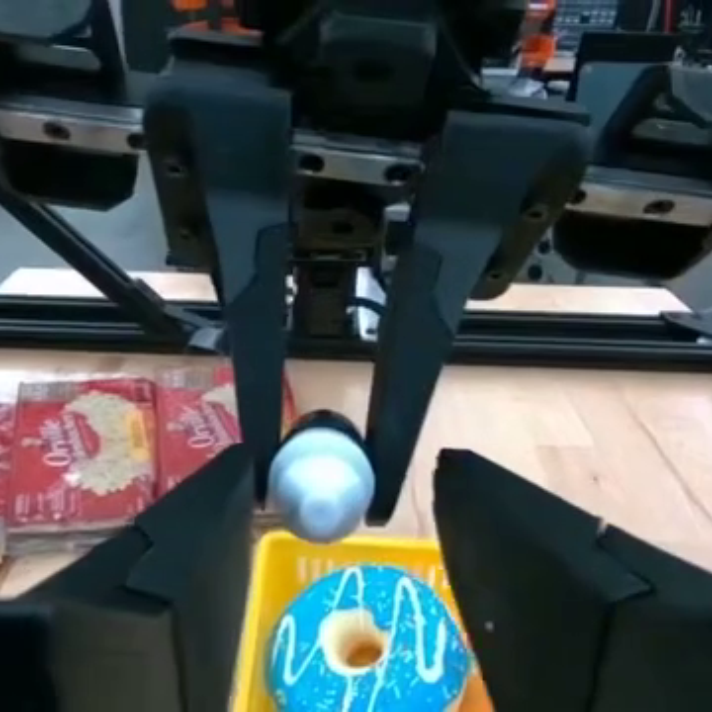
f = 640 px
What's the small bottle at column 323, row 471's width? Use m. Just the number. 0.017
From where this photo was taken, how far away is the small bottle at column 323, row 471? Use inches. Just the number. 3.9
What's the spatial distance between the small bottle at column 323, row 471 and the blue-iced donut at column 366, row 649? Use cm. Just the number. 18.5
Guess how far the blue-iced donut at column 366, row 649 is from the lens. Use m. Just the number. 0.254
